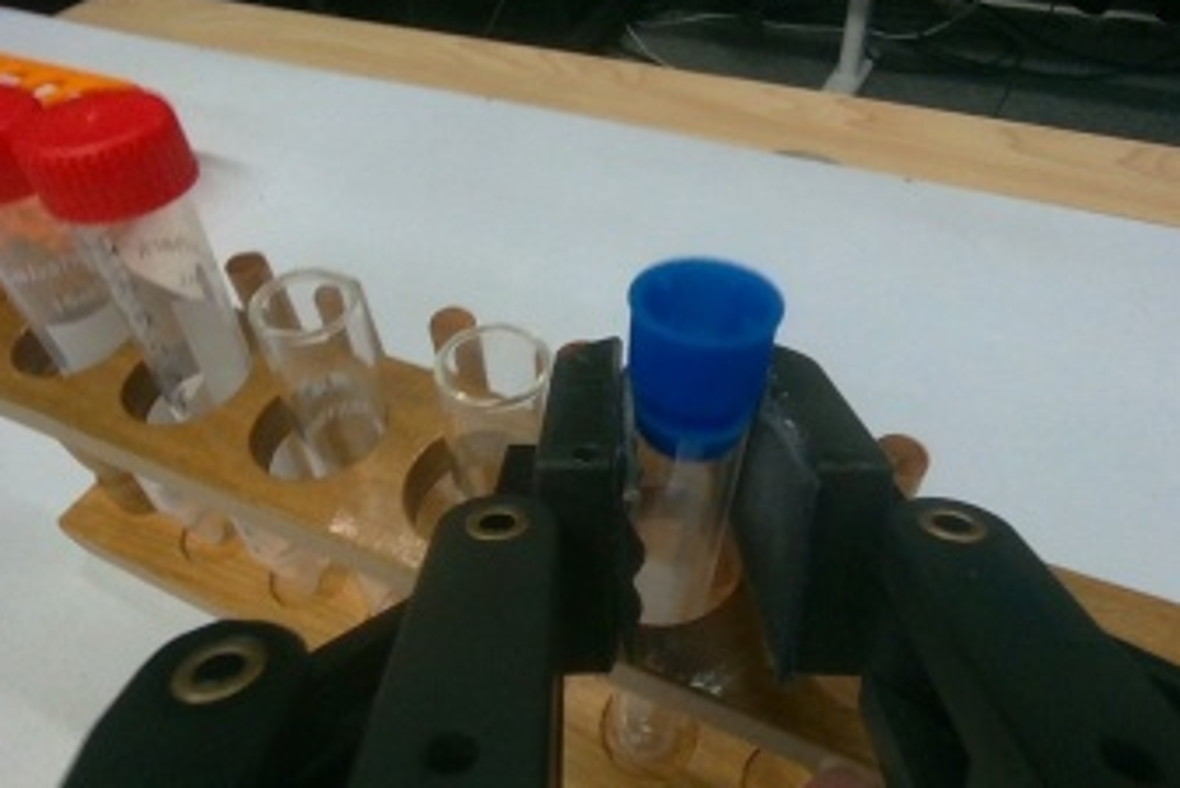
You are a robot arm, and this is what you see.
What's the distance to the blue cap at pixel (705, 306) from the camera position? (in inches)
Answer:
I'd say 3.0 in.
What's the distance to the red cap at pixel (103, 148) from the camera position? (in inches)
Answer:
I'd say 3.9 in.
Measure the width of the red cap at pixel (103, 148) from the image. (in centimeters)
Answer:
roughly 1.9 cm
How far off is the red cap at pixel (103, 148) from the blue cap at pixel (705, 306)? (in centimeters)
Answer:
Somewhere around 8.3 cm.
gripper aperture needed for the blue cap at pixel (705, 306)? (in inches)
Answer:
My estimate is 0.5 in.
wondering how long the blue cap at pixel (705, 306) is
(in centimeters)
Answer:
Best guess, 2.0 cm.
